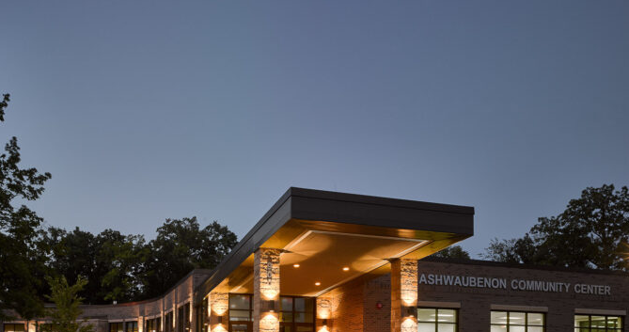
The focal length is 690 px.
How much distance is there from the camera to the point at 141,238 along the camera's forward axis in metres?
70.0

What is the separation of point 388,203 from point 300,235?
8.75ft

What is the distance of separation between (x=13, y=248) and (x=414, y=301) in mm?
15011

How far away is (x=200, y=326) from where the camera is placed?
30.0 m

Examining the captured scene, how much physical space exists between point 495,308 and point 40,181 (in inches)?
774

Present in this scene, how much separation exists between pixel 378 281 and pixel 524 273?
308 inches

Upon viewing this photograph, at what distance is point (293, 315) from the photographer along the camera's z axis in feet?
92.1

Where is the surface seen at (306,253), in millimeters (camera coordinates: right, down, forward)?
(-242, 2740, 21559)

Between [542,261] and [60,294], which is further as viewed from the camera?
[542,261]

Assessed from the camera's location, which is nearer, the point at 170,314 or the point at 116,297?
the point at 170,314

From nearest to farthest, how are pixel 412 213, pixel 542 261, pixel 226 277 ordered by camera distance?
pixel 412 213, pixel 226 277, pixel 542 261

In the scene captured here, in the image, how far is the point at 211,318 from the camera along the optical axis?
26973 millimetres

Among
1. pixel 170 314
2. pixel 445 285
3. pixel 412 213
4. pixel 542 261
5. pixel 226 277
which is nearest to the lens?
pixel 412 213

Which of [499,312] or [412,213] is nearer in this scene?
[412,213]

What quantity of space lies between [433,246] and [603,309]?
14.5 meters

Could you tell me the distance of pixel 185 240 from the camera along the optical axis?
68.9 m

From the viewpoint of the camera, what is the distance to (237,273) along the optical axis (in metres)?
23.7

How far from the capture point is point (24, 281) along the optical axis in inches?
1036

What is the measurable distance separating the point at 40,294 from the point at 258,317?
5062 cm

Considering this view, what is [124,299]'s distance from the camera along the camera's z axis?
68.4m

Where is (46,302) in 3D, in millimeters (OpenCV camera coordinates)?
(-24312, 12361, 60880)

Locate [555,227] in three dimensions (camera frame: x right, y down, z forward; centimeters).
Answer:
(2022, 520, 5956)

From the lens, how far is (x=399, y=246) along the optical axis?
21.5m
